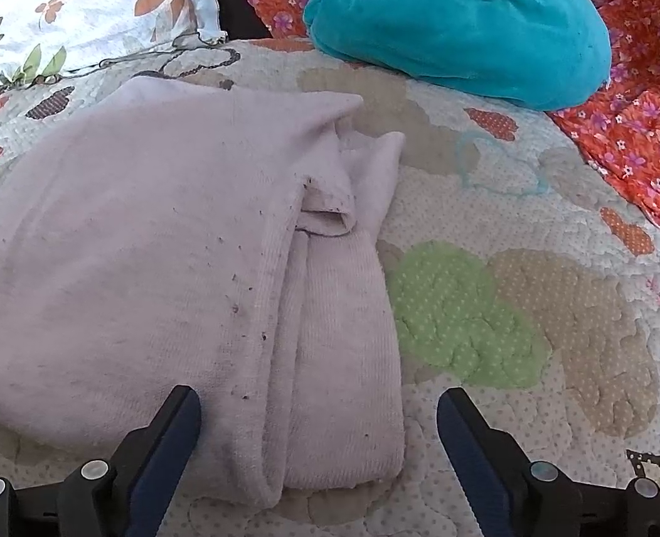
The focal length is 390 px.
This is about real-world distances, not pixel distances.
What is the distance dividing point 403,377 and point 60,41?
1.950ft

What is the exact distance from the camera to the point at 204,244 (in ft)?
0.493

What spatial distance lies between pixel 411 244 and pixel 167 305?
0.138m

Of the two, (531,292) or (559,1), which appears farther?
(559,1)

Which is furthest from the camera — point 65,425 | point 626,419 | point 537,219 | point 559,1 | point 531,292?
point 559,1

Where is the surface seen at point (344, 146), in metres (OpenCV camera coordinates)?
(0.010, -0.085, 0.259)

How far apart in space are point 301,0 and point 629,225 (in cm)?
53.2

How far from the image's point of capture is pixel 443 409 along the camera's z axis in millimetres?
104

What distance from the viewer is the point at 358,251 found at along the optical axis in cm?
17.7

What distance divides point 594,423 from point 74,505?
202mm

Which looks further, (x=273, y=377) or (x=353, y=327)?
(x=353, y=327)

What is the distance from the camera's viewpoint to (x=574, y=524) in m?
0.049

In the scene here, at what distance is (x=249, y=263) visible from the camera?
0.477 feet

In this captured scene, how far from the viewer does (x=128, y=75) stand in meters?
0.389

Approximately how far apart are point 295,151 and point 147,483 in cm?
18.7

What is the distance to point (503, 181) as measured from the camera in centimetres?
27.9

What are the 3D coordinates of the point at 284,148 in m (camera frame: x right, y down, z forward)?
(-0.025, -0.068, 0.211)

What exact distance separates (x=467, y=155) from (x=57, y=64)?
1.796 feet

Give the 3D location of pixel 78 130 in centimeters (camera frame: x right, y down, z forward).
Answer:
(-16.1, -9.2, 20.1)

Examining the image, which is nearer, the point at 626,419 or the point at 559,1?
the point at 626,419

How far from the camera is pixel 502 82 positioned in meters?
0.358

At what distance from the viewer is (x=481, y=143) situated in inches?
12.44

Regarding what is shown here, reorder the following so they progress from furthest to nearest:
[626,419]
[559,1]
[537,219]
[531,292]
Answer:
[559,1], [537,219], [531,292], [626,419]
